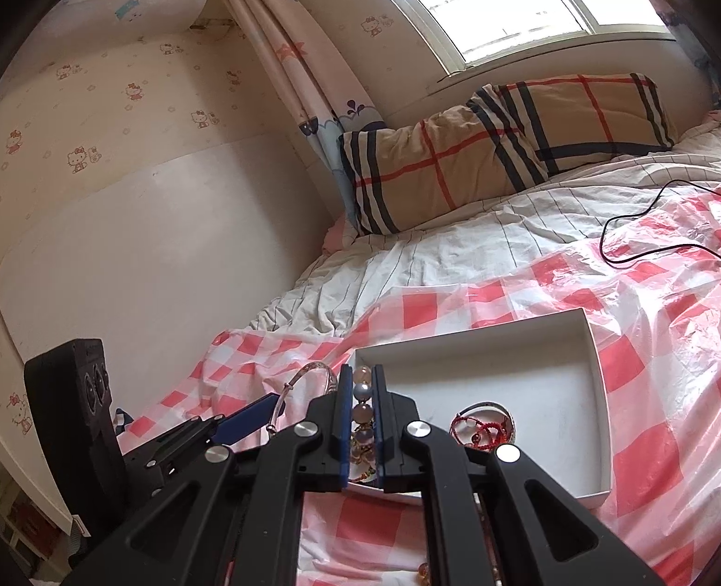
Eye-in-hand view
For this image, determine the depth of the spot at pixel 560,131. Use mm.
~567 millimetres.
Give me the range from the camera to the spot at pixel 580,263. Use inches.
~12.8 inches.
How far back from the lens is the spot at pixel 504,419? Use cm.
~20.3 centimetres.
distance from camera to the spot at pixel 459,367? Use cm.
~29.5 centimetres.
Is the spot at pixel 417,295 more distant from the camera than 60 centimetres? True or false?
False.
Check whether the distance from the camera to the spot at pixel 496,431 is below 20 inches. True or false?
True.
